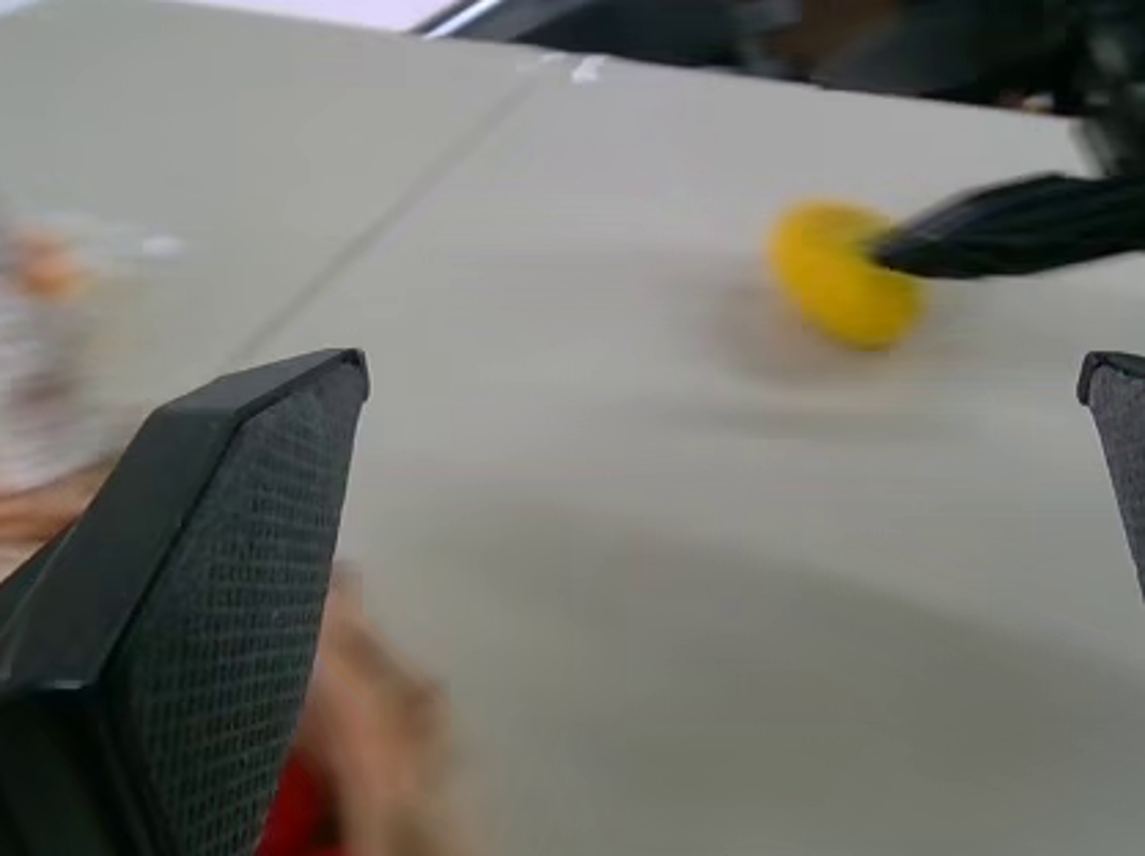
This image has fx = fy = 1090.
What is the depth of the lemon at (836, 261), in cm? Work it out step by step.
Real size ~ 6.4 cm
Endpoints: (810, 202), (875, 350)
Apparent size = sqrt((875 - 810)**2 + (350 - 202)**2) = 162 px
Distance from the camera = focal length * real size / apparent size = 1090 * 6.4 / 162 = 43.1 cm
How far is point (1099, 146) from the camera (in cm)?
28.9
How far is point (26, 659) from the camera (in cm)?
5.8
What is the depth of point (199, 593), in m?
0.07
